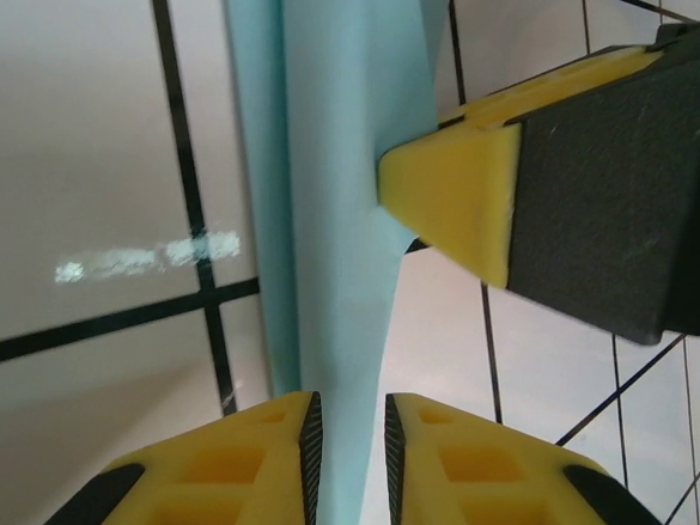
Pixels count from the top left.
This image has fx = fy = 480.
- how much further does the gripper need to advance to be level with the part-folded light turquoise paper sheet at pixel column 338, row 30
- Looks like 4.8 centimeters.
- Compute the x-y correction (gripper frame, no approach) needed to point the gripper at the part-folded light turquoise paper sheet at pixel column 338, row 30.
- You'd move 0.4 centimeters left and 6.8 centimeters up.
